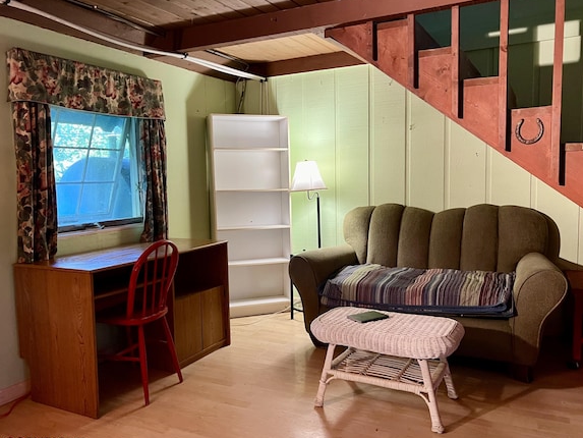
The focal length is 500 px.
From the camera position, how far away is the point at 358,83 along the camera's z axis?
14.0ft

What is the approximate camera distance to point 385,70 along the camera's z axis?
2874 mm

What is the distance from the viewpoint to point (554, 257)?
357cm

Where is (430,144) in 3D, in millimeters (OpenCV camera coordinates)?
(1104, -592, 3999)

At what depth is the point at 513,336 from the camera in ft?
9.33

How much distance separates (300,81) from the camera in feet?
14.9

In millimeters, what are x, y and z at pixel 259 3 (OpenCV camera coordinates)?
(-191, -1301, 3045)

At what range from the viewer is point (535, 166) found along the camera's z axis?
2416mm

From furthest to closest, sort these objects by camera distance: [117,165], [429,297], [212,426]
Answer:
[117,165] → [429,297] → [212,426]

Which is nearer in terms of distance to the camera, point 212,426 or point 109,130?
point 212,426

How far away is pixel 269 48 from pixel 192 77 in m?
0.68

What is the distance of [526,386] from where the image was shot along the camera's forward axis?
2.84 meters

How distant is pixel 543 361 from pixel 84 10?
3.60 metres

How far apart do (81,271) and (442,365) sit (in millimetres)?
1903

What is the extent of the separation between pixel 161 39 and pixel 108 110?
71 cm

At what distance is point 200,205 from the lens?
4354 mm

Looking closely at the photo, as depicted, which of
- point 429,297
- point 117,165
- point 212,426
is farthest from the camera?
point 117,165

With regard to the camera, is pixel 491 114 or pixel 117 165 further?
pixel 117 165

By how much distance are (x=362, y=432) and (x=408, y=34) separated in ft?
6.78

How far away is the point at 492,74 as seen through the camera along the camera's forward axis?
375 centimetres

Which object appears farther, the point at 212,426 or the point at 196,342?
the point at 196,342

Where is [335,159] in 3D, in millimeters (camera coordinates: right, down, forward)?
(384, -522, 4423)

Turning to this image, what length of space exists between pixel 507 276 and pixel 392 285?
0.73 metres
